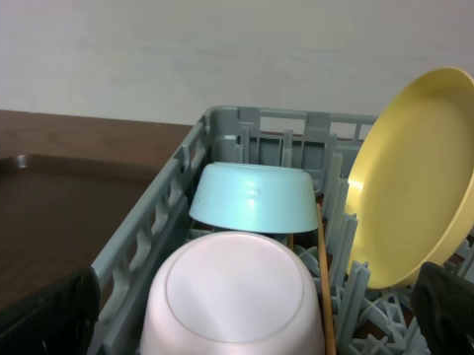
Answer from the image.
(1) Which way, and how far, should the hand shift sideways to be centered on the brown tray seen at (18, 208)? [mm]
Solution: 286 mm left.
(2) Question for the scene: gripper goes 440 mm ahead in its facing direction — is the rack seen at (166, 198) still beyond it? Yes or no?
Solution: No.
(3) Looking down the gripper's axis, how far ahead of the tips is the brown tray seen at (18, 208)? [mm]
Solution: About 262 mm.
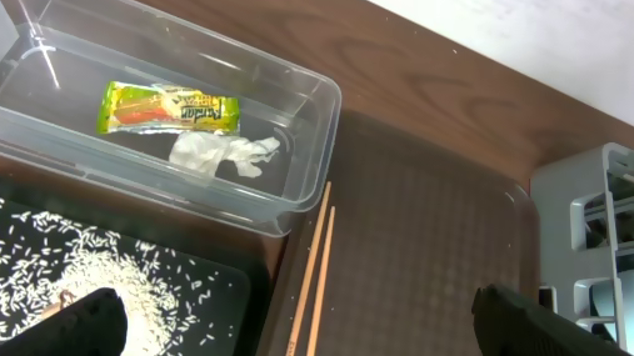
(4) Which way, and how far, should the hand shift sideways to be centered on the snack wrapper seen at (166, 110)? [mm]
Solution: 132 mm left.
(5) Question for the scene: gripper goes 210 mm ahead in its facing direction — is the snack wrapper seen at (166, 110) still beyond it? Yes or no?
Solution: Yes.
